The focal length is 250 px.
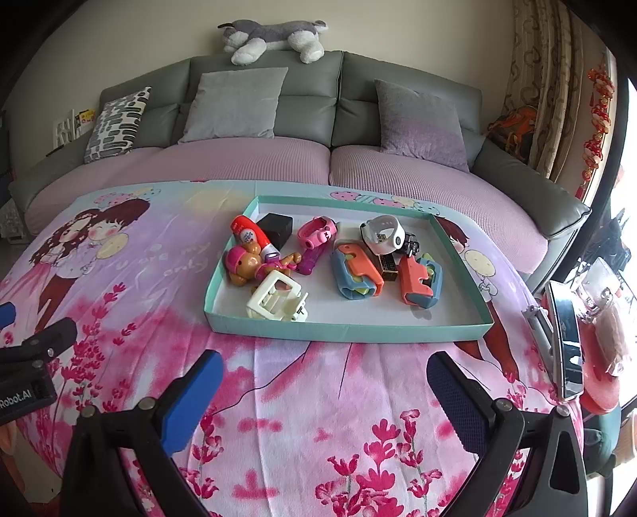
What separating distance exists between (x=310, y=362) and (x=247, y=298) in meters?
0.096

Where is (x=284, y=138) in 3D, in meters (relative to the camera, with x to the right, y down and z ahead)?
(-0.154, -0.570, 0.851)

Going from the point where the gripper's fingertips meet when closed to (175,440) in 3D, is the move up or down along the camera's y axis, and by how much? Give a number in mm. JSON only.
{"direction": "down", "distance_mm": 18}

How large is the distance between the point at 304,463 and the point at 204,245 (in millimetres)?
288

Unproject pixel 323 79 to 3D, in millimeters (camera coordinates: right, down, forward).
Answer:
(4, -938, 853)

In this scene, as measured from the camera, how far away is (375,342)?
0.222m

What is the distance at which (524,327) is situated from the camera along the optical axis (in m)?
0.243

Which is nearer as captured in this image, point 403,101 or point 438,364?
point 438,364

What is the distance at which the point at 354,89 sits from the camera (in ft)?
2.849

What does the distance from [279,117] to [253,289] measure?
3.061ft

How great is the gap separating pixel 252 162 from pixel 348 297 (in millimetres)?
525

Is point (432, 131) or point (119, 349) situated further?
point (432, 131)

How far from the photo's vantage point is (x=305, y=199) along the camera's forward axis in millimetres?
364

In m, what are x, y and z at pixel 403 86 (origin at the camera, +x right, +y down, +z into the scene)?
(0.359, -0.865, 0.792)

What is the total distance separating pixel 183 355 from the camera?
0.187m

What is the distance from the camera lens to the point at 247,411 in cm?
16.2

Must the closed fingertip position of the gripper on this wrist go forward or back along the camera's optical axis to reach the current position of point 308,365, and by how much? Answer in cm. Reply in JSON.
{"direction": "forward", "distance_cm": 7.2}

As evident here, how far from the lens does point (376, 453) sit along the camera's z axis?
0.486 feet

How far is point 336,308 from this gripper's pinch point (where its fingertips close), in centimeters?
12.2

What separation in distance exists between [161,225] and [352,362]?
0.355 metres

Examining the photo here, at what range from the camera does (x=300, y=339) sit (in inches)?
8.53

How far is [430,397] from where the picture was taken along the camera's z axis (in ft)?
0.608

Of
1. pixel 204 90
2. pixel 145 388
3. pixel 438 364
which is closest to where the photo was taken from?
pixel 438 364

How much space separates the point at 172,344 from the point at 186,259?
13.0 cm

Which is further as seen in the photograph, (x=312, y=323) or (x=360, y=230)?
(x=360, y=230)

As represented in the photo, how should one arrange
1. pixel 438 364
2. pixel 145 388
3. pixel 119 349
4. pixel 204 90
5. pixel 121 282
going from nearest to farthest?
1. pixel 438 364
2. pixel 145 388
3. pixel 119 349
4. pixel 121 282
5. pixel 204 90

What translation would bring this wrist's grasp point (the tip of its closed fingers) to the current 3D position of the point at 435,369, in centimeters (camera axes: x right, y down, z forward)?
(5.0, 0.4, -3.1)
